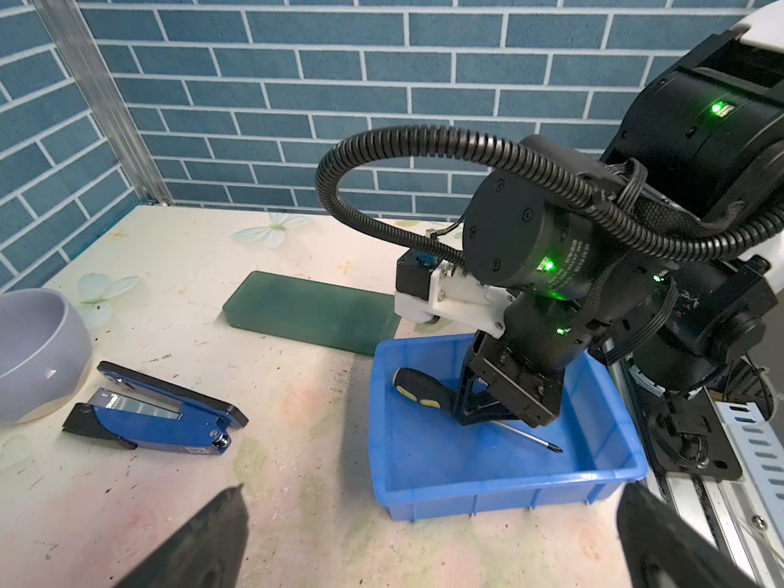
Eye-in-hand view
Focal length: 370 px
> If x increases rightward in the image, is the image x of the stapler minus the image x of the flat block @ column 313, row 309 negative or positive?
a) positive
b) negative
b
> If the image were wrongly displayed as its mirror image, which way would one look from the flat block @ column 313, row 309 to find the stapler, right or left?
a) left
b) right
b
